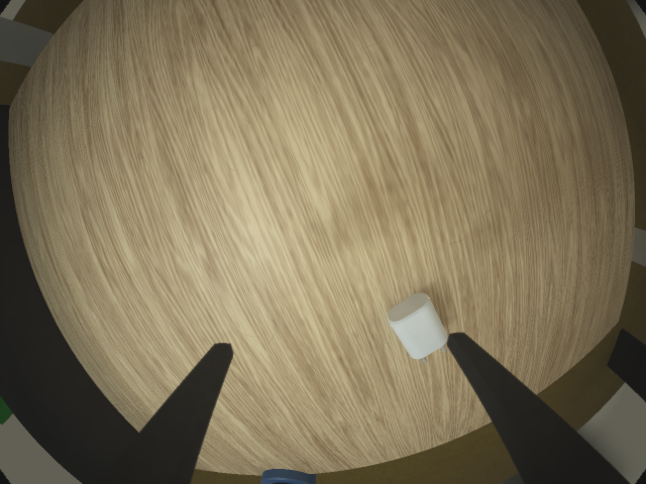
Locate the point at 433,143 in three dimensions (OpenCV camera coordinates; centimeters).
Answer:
(7.8, -6.9, 15.1)

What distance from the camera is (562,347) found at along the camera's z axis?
0.658 feet

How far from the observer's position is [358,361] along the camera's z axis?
0.196m

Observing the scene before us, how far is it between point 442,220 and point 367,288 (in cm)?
7.5

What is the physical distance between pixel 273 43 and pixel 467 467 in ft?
9.514

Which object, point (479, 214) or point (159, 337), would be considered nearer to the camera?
point (479, 214)

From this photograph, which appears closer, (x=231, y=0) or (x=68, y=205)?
(x=231, y=0)

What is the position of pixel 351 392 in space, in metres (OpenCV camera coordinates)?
(0.028, 0.147, 0.207)

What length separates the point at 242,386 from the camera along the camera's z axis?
0.209 metres

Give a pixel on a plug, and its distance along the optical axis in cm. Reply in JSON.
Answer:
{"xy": [418, 326], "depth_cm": 16.0}

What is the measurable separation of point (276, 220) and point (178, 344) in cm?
16.4

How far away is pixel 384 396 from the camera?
0.209 m

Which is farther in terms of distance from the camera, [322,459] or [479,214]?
[322,459]

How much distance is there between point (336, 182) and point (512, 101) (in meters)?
0.169

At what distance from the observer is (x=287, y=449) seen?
0.241m

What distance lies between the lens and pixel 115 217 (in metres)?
0.169

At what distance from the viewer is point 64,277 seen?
189 mm

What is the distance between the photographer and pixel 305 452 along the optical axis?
24.2 centimetres
